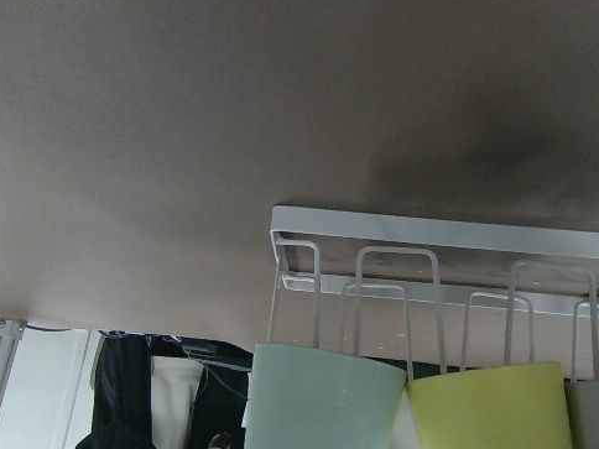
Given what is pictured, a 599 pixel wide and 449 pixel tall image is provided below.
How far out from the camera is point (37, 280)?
1.791 feet

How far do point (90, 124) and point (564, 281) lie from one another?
1.012 ft

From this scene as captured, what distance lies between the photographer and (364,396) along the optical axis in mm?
251

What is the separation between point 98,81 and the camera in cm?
21.6

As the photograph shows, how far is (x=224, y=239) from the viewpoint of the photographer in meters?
0.375

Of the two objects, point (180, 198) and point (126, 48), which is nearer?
point (126, 48)

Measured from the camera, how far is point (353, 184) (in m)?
0.275

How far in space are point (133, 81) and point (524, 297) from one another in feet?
0.993

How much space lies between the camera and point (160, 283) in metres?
0.509

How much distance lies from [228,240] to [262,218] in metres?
0.055

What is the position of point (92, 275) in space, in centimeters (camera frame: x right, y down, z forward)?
(-18.0, 4.4, 50.5)

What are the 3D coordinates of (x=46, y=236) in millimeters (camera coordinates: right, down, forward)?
(-179, 9, 411)

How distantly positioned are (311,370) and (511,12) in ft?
0.532

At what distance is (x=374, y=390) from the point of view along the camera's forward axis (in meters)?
0.254

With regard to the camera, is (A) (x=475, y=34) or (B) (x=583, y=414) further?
(B) (x=583, y=414)

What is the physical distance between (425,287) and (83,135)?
0.261 meters

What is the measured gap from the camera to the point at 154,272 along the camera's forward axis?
47.4cm

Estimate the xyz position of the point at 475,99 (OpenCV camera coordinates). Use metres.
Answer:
(0.061, -0.044, 0.200)

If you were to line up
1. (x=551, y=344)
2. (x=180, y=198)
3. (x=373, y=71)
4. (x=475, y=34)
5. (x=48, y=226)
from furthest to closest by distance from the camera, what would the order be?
(x=551, y=344)
(x=48, y=226)
(x=180, y=198)
(x=373, y=71)
(x=475, y=34)

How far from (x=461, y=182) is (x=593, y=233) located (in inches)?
3.51

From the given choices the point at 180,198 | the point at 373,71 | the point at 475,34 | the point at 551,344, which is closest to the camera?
the point at 475,34

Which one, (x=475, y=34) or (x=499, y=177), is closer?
(x=475, y=34)

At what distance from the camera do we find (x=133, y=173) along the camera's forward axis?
0.962ft
